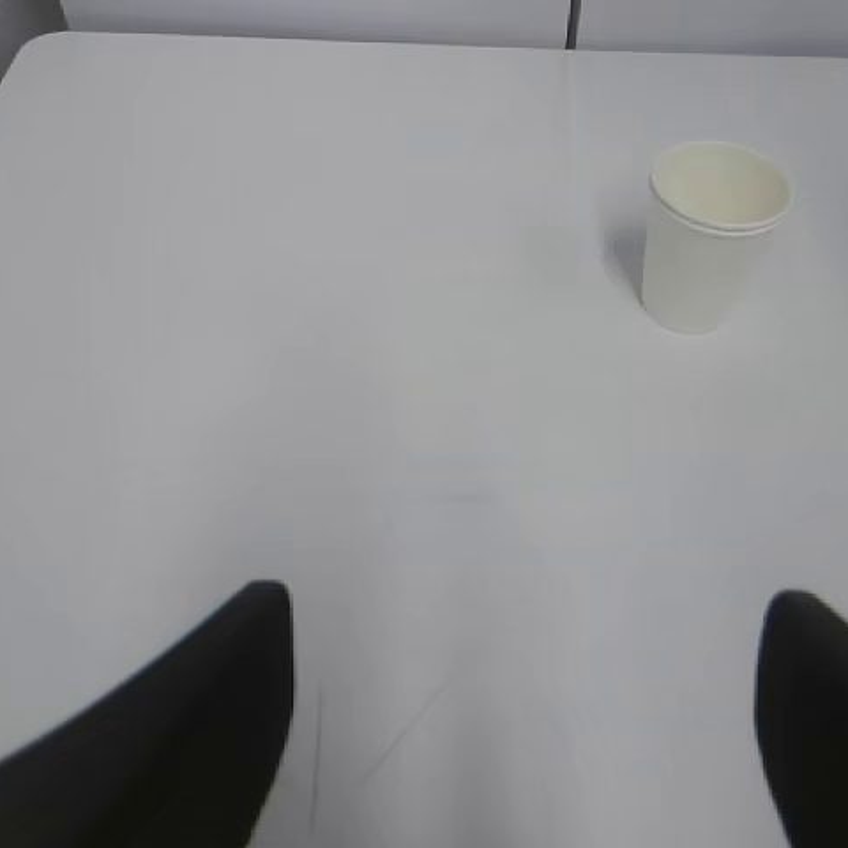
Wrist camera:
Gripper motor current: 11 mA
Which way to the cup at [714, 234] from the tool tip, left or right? right
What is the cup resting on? A pale, flat surface
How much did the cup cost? The photo can't show what the cup cost.
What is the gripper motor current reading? The gripper motor current is 11 mA.
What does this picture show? A plain white cup stands on a pale, mostly empty surface, with two dark gripper fingers at the bottom of the view.
